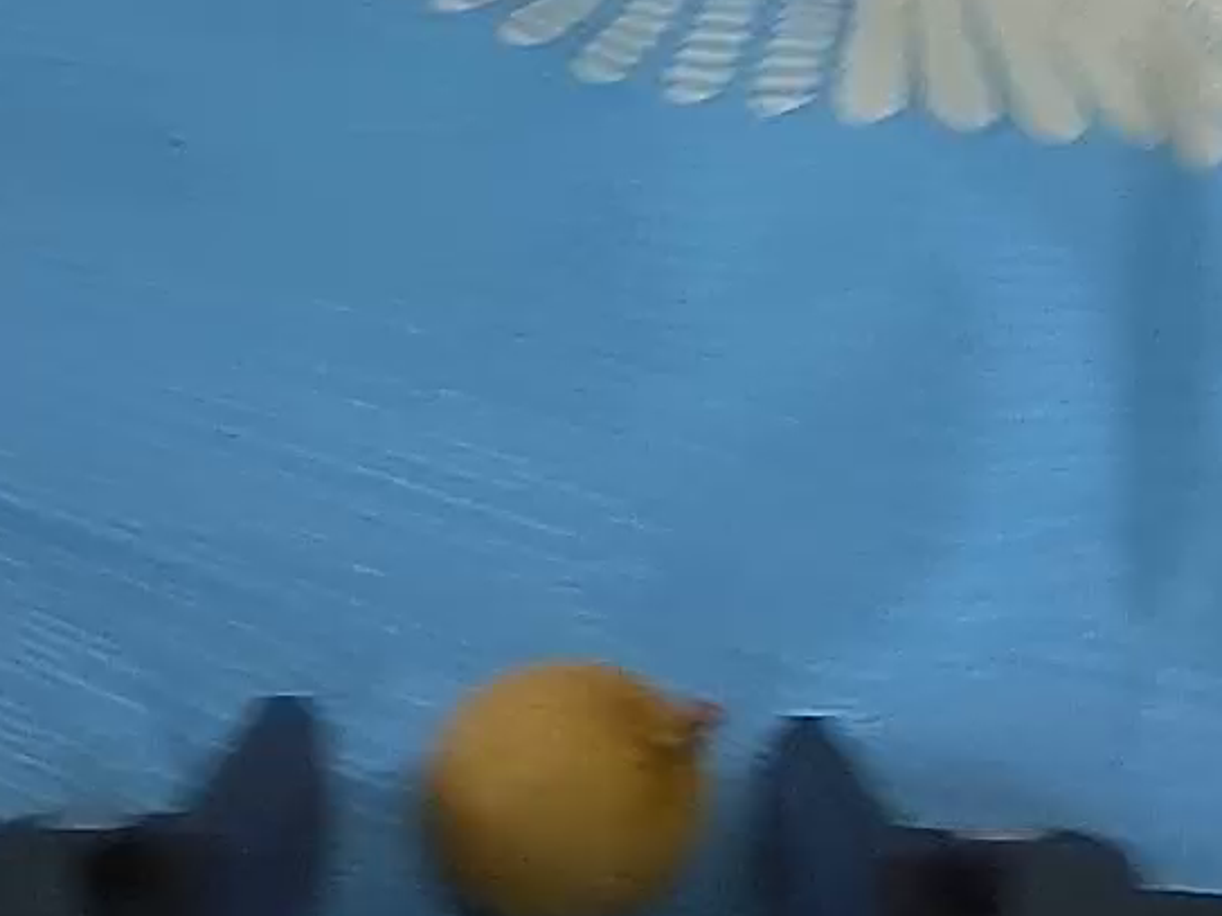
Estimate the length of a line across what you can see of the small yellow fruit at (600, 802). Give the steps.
Real size ≈ 2.6 cm
Opposite edges: (420, 786), (707, 812)
Size in pixels = sqrt((707 - 420)^2 + (812 - 786)^2) = 288 px
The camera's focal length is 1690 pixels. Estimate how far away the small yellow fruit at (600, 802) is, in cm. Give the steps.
Depth = focal length * real size / size in pixels = 1690 * 2.6 / 288 = 15.3 cm
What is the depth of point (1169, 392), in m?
0.198
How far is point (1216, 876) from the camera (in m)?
0.144
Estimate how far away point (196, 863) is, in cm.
9.6
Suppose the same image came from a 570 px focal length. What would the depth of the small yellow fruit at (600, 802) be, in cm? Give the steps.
Depth = focal length * real size / size in pixels = 570 * 2.6 / 288 = 5.1 cm
